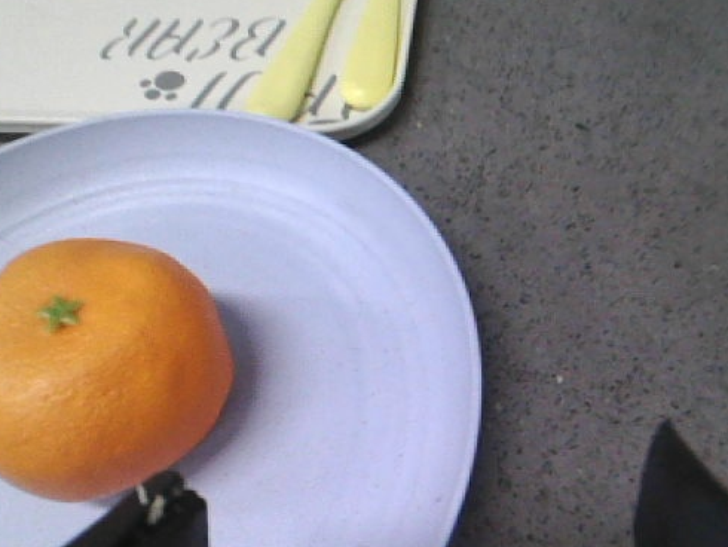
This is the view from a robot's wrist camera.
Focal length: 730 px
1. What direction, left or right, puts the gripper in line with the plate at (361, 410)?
It's left for the plate at (361, 410).
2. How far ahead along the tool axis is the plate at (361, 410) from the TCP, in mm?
Approximately 108 mm.
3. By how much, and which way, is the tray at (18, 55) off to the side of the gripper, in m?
0.181 m left, more or less.
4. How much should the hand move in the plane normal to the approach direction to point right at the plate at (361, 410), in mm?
It's 16 mm left and 37 mm down.
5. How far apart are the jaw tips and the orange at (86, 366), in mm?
I'd put it at 104 mm.
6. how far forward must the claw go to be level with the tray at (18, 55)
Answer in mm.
The tray at (18, 55): 262 mm.
